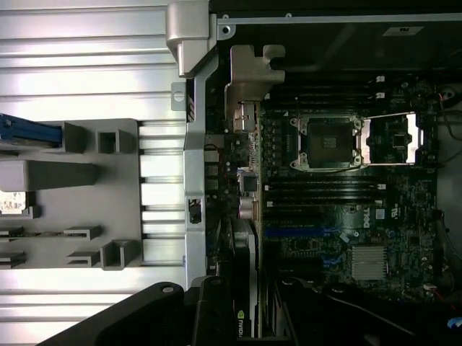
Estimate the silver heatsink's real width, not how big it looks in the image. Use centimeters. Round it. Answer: 4 centimeters
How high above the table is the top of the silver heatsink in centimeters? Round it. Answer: 2 centimeters
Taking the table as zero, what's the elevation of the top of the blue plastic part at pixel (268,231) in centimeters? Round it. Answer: 2 centimeters
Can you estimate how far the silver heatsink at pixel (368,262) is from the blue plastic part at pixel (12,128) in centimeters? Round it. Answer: 44 centimeters
